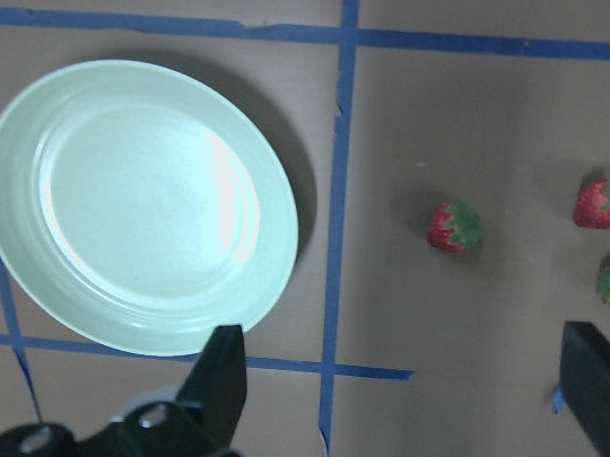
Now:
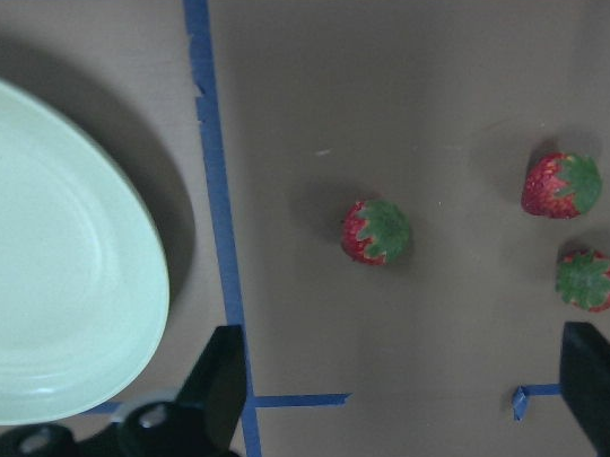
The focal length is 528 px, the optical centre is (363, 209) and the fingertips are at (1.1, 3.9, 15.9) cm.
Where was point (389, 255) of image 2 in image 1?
[467, 244]
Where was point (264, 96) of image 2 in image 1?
[385, 119]
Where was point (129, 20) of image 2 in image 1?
[299, 59]
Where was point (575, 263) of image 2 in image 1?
out of view
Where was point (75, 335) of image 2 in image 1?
[208, 291]
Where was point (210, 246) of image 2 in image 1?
[325, 229]
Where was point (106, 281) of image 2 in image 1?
[243, 249]
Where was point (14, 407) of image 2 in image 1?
[150, 343]
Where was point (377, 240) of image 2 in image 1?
[459, 231]
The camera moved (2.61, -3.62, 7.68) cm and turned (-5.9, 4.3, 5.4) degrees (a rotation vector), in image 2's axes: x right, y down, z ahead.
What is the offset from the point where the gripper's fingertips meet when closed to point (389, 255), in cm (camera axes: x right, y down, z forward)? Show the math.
Match in image 1: (467, 244)
Lens distortion: small
Corrected for the turn = (467, 244) rotated by (5.9, -4.3, -5.4) degrees = (427, 182)
Disparity in y = 182 - 255 = -73 px
Pixels from centre = 182 - 209 = -27 px
Depth = (focal length * move down - pixels from centre * move ahead) / disparity = (528 * (-3.62) - (-27) * 7.68) / (-73) = (-1911.36 - (-207.36)) / (-73) = -1704 / (-73) = 23.3 cm
Right of the camera = (x - centre x) * depth / focal length = (389 - 363) * 23.3 / 528 = 1.1 cm
Down from the camera = (y - centre y) * depth / focal length = (255 - 209) * 23.3 / 528 = 2.0 cm
Offset = (right, down, depth) - fingertips = (1.1, 2.0, 23.3) - (1.1, 3.9, 15.9) = (0.0, -1.9, 7.4) cm
Between the fingers? no
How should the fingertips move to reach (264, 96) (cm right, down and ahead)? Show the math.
Match in image 1: (385, 119)
Lens distortion: small
Corrected for the turn = (385, 119) rotated by (5.9, -4.3, -5.4) degrees = (334, 62)
Disparity in x = 334 - 264 = 70 px
Pixels from centre = 334 - 363 = -29 px
Depth = (focal length * move right - pixels from centre * move ahead) / disparity = (528 * 2.61 - (-29) * 7.68) / 70 = (1378.08 - (-222.72)) / 70 = 1600.8 / 70 = 22.9 cm
Right of the camera = (x - centre x) * depth / focal length = (264 - 363) * 22.9 / 528 = -4.3 cm
Down from the camera = (y - centre y) * depth / focal length = (96 - 209) * 22.9 / 528 = -4.9 cm
Offset = (right, down, depth) - fingertips = (-4.3, -4.9, 22.9) - (1.1, 3.9, 15.9) = (-5.4, -8.8, 7.0) cm
Between the fingers? no
